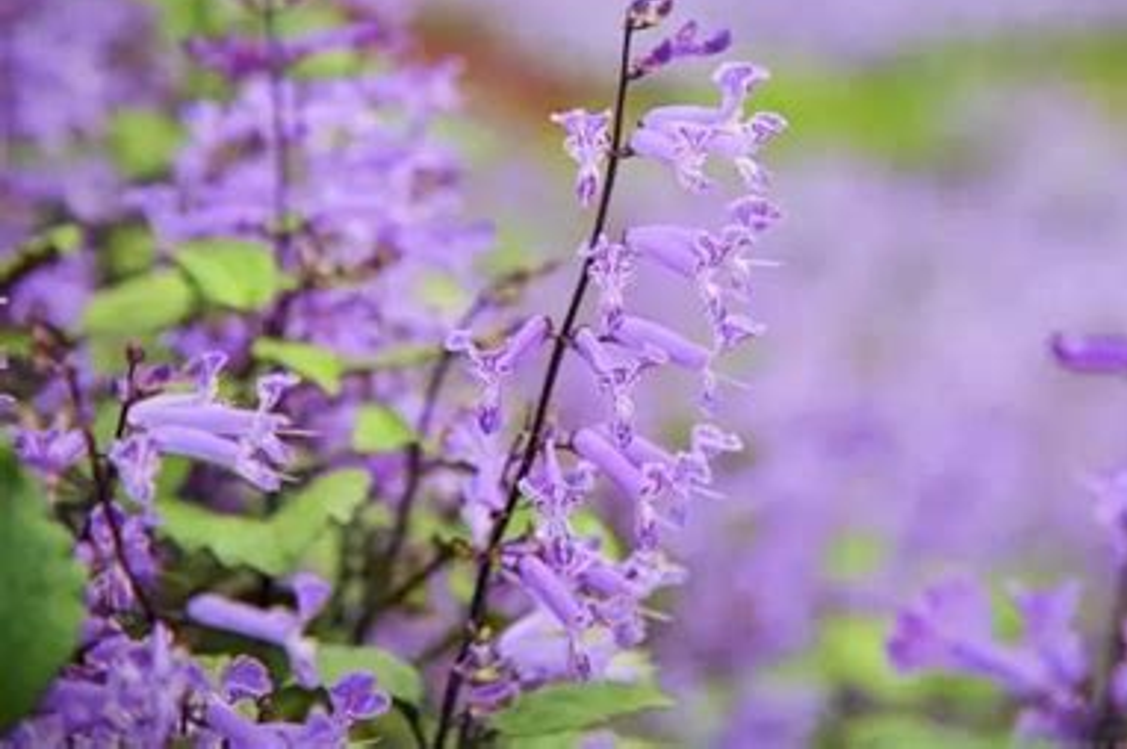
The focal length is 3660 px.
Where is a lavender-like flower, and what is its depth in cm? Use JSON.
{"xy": [269, 623], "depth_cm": 57.9}
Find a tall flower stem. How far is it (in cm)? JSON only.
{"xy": [420, 458], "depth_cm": 62.2}
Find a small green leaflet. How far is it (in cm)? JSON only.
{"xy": [272, 532], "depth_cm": 58.5}
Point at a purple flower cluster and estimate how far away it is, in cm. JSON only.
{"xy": [615, 373], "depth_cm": 54.7}
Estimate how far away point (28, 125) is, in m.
0.79
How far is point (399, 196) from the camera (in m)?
0.66
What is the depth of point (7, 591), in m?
0.52
